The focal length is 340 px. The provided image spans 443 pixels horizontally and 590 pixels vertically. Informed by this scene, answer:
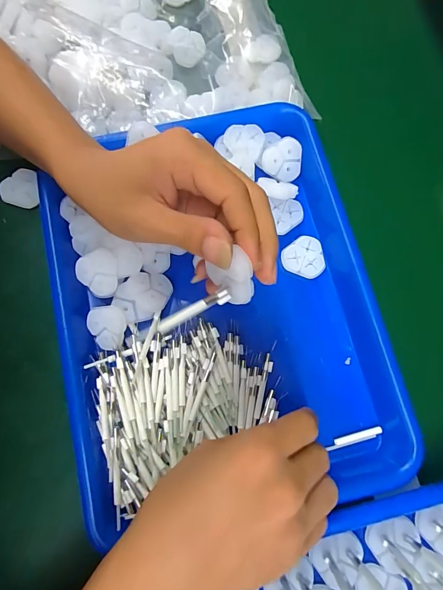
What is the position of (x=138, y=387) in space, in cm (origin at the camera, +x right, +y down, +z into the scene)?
(-6.1, 6.8, 25.1)

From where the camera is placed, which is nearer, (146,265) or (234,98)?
(146,265)

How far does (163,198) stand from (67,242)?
5.38 inches

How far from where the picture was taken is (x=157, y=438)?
9.63 inches

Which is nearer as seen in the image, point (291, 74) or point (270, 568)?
point (270, 568)

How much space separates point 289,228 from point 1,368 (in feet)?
0.901

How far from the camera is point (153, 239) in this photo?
197 millimetres

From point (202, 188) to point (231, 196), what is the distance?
0.017 metres

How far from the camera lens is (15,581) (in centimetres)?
23.4

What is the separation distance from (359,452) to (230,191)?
0.751 ft

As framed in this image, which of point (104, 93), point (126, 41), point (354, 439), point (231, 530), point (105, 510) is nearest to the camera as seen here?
point (231, 530)

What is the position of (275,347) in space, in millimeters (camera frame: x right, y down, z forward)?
(45, 44, 284)

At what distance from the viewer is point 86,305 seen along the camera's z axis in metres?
0.288

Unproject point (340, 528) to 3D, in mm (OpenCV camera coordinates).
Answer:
(83, 163, 236)

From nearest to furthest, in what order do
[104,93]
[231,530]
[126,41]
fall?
1. [231,530]
2. [104,93]
3. [126,41]

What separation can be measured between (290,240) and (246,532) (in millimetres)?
222

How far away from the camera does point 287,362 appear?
0.283 m

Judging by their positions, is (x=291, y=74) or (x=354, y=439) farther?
(x=291, y=74)

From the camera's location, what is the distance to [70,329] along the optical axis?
278 mm

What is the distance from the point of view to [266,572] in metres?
0.174

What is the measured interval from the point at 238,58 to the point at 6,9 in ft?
0.735

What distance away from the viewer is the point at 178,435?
0.246 metres

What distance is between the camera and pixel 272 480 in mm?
174
